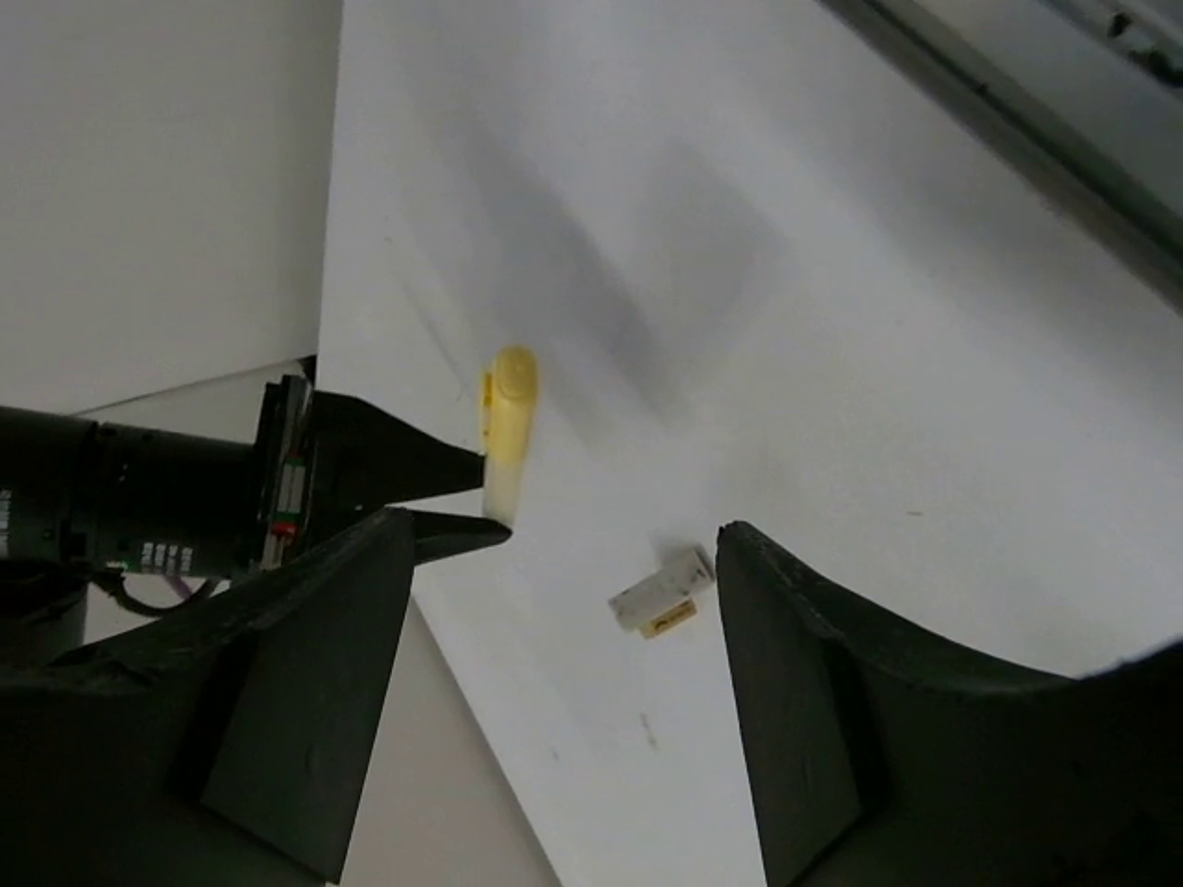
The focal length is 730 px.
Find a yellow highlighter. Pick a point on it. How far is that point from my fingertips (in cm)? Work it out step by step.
Where the fingertips would meet: at (561, 531), depth ≈ 14.9 cm
Yellow highlighter: at (511, 379), depth ≈ 22.0 cm
Ahead = object depth − fingertip depth = 22.0 − 14.9 = 7.1 cm
Right of the fingertips ≈ -1.8 cm
Down from the fingertips ≈ -3.8 cm
Total distance = √(ahead² + right² + down²) = √(7.1² + (-1.8)² + (-3.8)²) = 8.3 cm
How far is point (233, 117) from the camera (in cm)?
63.4
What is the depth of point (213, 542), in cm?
26.8
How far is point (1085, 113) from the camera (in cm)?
20.1
